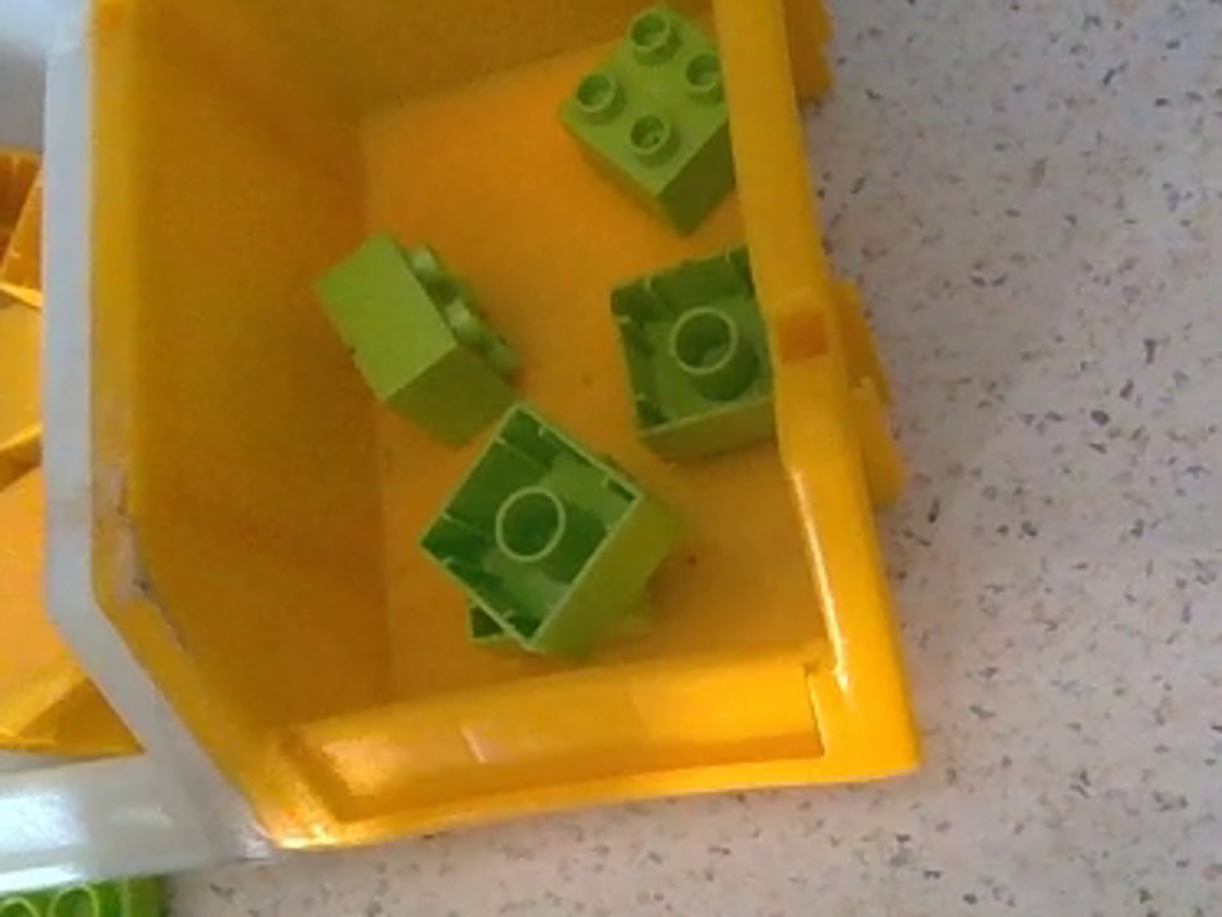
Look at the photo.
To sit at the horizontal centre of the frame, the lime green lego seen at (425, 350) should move right.
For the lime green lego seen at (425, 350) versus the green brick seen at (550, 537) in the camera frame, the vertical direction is up.
